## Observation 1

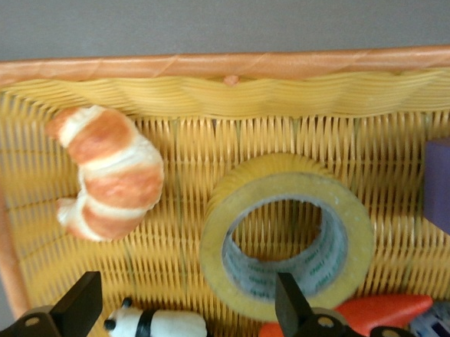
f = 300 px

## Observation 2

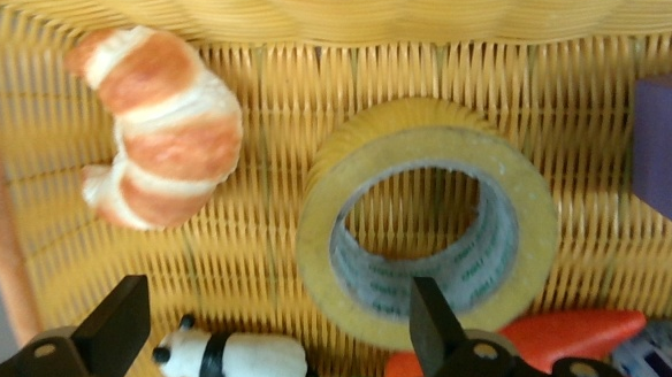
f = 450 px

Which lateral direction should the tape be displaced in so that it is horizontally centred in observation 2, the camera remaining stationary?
left
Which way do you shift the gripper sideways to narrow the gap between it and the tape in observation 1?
right
